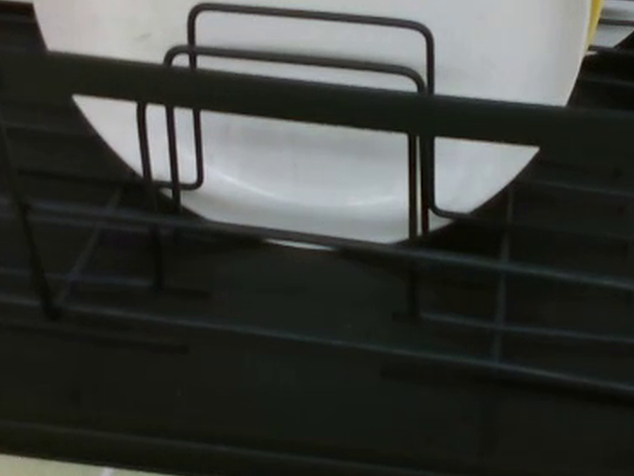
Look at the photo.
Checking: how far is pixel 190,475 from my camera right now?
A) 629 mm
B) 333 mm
B
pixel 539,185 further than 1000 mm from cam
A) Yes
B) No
B
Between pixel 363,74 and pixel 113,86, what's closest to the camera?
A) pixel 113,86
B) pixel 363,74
A
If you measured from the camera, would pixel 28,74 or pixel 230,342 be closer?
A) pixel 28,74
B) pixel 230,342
A
